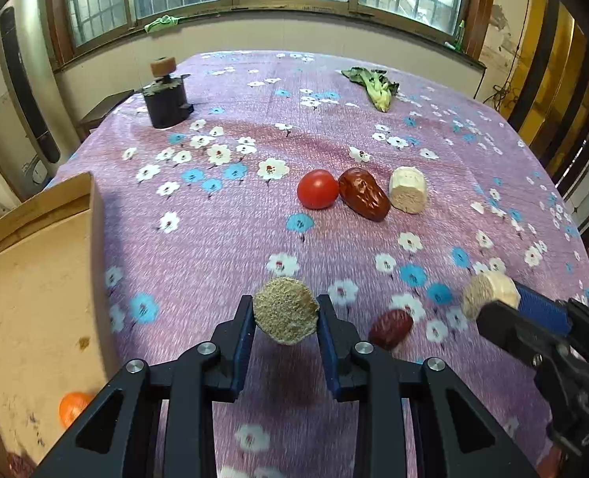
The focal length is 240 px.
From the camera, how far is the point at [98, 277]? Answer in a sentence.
The point at [98, 277] lies at roughly 5 inches from the camera.
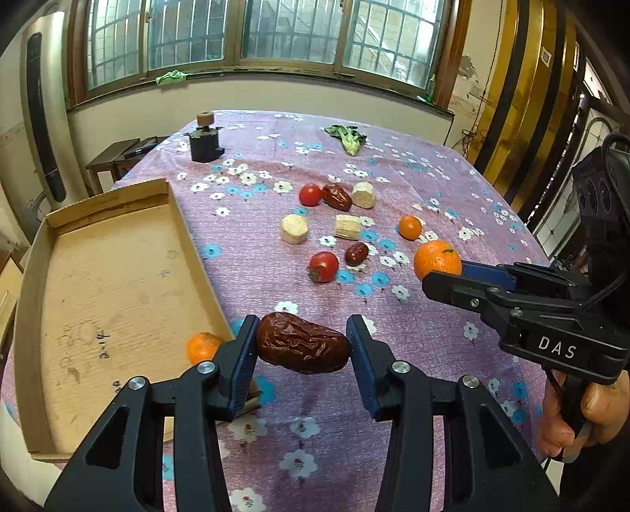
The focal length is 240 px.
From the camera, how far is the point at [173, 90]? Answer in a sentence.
The point at [173, 90] lies at roughly 41 inches from the camera.
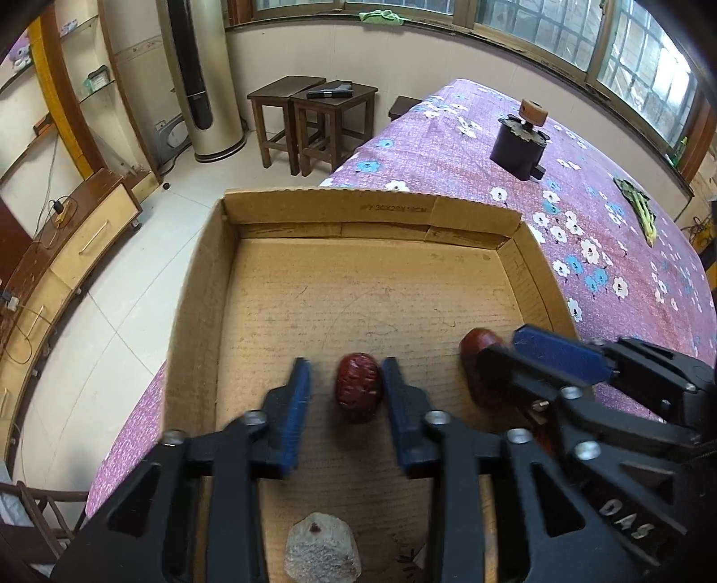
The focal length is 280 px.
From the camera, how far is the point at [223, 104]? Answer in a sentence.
The point at [223, 104] lies at roughly 50 inches from the camera.
